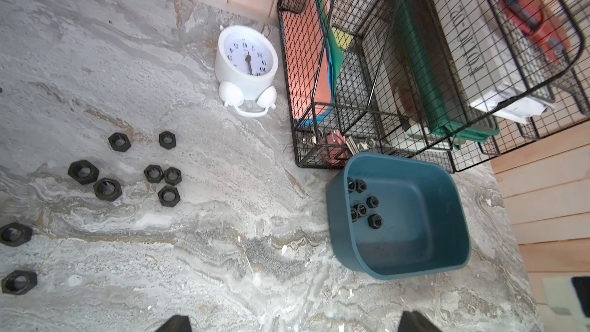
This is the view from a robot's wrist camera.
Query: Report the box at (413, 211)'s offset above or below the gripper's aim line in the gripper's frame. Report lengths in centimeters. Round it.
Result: 13 cm down.
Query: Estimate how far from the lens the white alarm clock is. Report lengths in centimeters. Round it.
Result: Approximately 32 cm.
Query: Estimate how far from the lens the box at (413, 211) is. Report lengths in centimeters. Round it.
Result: Approximately 41 cm.
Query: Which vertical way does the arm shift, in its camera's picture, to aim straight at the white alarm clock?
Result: Up.
